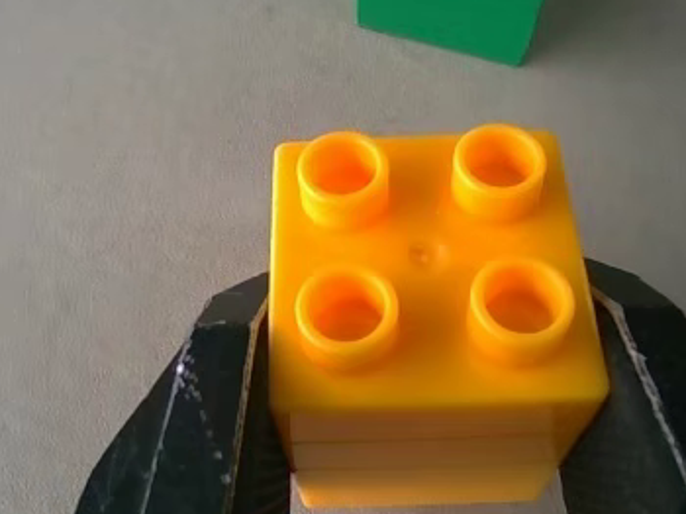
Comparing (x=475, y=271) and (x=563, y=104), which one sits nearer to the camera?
(x=475, y=271)

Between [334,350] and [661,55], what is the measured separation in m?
0.091

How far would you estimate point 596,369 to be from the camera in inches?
2.95

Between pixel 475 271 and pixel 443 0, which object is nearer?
pixel 475 271

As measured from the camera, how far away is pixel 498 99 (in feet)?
0.429

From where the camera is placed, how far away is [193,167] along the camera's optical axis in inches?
4.94

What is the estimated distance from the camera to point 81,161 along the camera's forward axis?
126mm

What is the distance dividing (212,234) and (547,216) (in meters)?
0.056

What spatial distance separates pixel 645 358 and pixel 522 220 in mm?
19

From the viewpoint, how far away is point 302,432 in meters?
0.079

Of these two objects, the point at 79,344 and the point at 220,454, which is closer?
the point at 220,454

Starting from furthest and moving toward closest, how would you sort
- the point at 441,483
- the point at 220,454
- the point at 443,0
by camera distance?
1. the point at 443,0
2. the point at 441,483
3. the point at 220,454

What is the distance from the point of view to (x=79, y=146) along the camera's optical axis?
5.01 inches

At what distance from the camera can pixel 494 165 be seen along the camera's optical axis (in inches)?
3.35

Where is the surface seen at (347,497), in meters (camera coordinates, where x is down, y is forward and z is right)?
(0.031, 0.100, 0.001)

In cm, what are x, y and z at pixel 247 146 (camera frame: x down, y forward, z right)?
(-1.8, 12.7, -1.5)

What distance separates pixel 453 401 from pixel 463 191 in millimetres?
22

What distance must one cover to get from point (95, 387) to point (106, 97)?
0.166 feet

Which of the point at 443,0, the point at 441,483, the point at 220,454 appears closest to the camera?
the point at 220,454

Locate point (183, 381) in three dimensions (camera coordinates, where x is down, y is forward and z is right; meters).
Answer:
(0.012, 0.074, -0.015)

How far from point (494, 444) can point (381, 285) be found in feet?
0.074

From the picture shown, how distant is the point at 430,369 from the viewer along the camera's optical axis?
0.075 m

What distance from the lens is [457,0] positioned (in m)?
0.125
